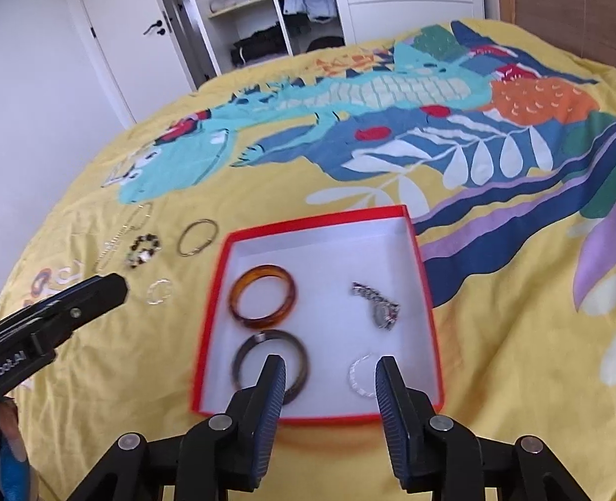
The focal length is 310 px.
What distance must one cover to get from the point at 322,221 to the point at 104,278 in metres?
0.232

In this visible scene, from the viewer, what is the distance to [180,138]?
750 mm

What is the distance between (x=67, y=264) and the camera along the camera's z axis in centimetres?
51.0

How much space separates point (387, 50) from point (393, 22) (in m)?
0.566

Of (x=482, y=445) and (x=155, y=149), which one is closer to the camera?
(x=482, y=445)

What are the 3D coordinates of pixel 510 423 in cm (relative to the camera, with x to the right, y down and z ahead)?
(15.3, 12.8, 17.0)

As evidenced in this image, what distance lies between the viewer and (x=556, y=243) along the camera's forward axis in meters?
0.253

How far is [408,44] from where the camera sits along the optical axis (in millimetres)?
851

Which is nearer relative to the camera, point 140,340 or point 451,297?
point 451,297

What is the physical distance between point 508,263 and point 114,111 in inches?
109.33

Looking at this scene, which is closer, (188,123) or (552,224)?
(552,224)

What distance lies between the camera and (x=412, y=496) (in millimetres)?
159

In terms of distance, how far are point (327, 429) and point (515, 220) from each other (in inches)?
11.30

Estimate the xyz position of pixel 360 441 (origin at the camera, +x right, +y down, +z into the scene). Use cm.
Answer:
(3.8, 14.3, 19.8)

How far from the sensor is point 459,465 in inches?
2.01

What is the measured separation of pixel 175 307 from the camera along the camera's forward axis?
350 millimetres

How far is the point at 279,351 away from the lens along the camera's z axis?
274 millimetres
